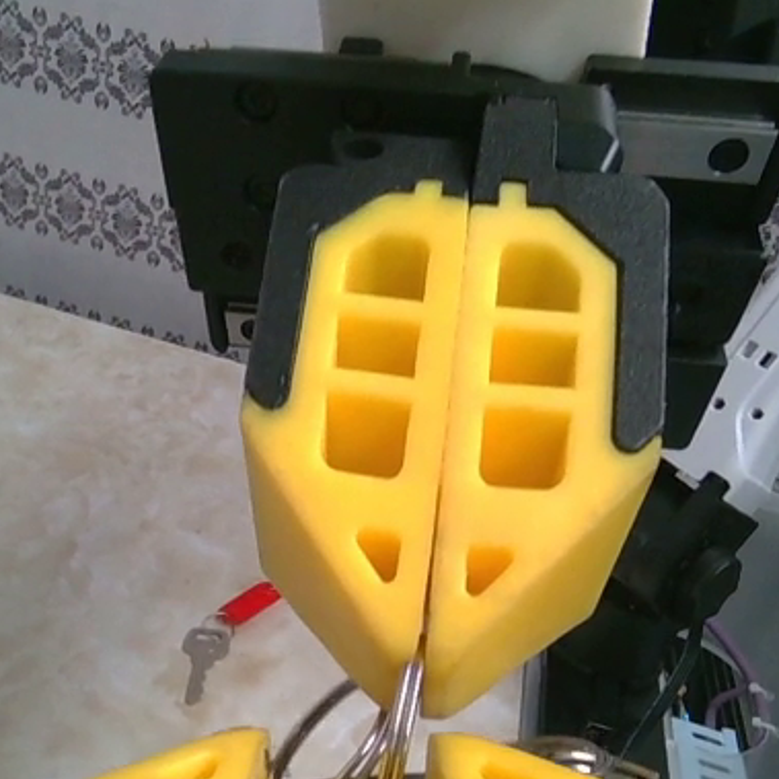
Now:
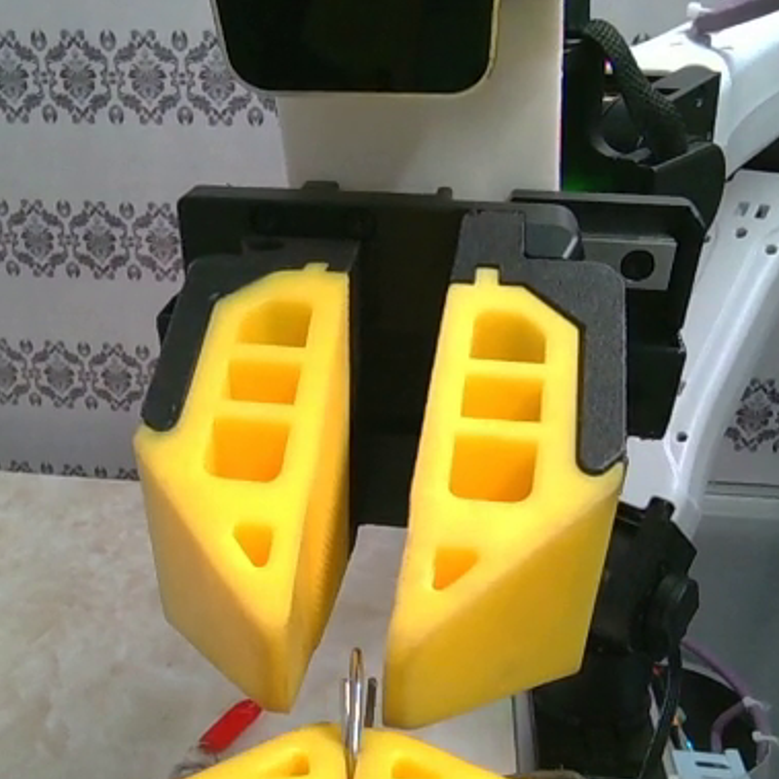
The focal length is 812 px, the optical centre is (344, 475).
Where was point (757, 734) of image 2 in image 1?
[757, 720]
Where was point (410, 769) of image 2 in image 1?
on the gripper
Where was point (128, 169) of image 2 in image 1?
[244, 20]
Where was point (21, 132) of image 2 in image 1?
out of view
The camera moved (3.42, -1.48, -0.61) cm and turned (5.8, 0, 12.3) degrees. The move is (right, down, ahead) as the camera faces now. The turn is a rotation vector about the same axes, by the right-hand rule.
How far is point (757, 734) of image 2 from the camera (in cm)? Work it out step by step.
In image 1: (757, 720)
Lens distortion: small
Without the rotation = (757, 720) rotated by (-5.8, 0, -12.3) degrees = (823, 714)
Shift in x = 823 − 757 = 66 px
Pixels from centre = 823 − 344 = 479 px
Depth = (focal length × move right − pixels from centre × move ahead) / shift = (812 × 3.42 − 479 × (-0.61)) / 66 = (2777.04 − (-292.19)) / 66 = 3069.23 / 66 = 46.5 cm
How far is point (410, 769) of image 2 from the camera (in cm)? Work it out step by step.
In image 1: it moves with the camera, so can't triangulate
Depth by eye ≈ 8.2 cm
